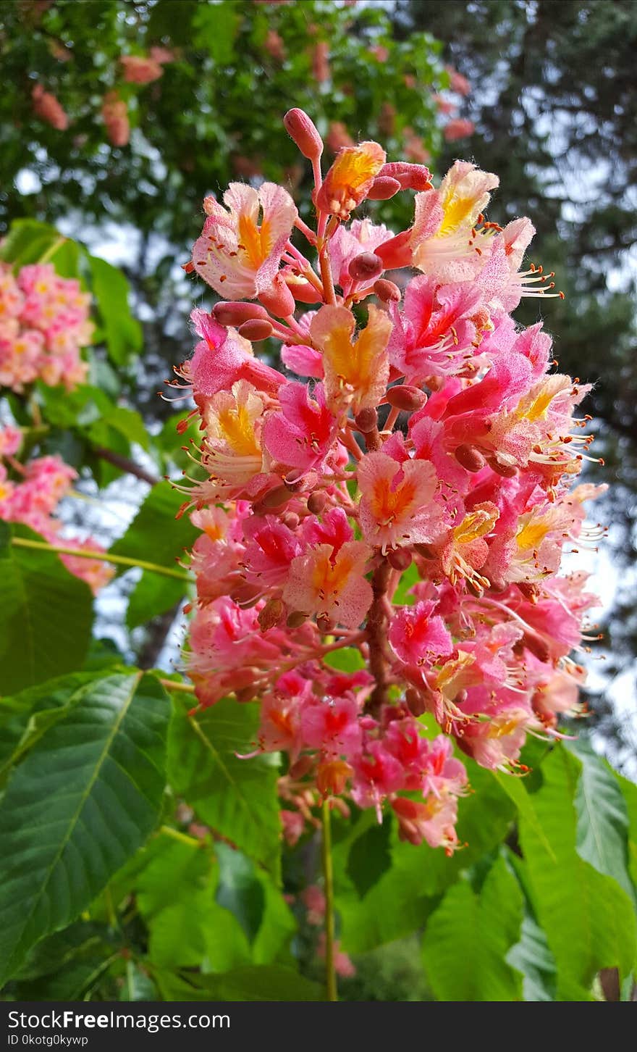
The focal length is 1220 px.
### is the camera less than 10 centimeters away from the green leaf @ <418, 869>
nope

